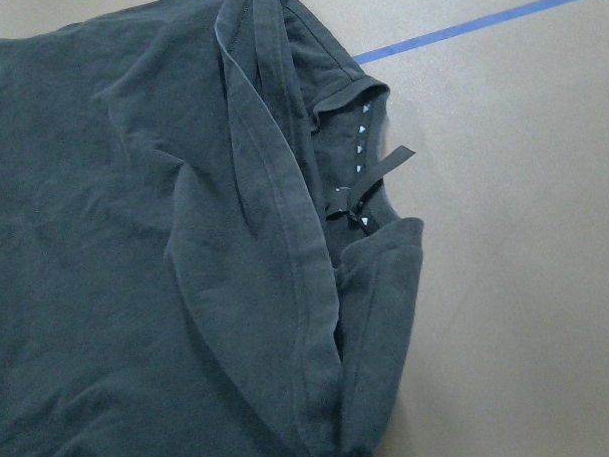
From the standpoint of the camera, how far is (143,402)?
28.9cm

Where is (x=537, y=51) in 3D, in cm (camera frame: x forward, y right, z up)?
(36.0, 18.2, 13.8)

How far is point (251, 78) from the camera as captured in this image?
0.349 meters

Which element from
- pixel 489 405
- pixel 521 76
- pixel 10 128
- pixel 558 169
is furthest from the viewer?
pixel 10 128

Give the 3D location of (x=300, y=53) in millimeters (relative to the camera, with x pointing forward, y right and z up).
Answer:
(375, -3, 141)

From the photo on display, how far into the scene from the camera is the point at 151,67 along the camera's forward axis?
36.5 cm

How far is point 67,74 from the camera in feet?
1.277

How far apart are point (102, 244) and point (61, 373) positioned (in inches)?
3.59

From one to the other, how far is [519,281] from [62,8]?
1.651 ft

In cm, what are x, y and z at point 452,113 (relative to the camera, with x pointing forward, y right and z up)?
(35.5, 11.4, 8.8)

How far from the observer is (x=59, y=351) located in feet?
1.056

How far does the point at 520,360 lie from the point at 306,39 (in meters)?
0.287

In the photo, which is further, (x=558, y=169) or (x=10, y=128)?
(x=10, y=128)

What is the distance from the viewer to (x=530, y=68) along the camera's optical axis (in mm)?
356

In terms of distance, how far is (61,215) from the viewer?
34.9 centimetres

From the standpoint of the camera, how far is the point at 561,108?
34.0cm

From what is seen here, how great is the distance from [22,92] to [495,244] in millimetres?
394

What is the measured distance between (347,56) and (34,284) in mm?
294

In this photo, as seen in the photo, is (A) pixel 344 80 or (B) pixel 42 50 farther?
(B) pixel 42 50

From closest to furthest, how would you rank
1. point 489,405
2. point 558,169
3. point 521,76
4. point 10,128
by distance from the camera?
point 489,405 < point 558,169 < point 521,76 < point 10,128

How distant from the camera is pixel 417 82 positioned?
1.216 feet

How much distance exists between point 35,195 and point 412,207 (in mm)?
289

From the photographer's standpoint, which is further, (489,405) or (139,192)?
(139,192)
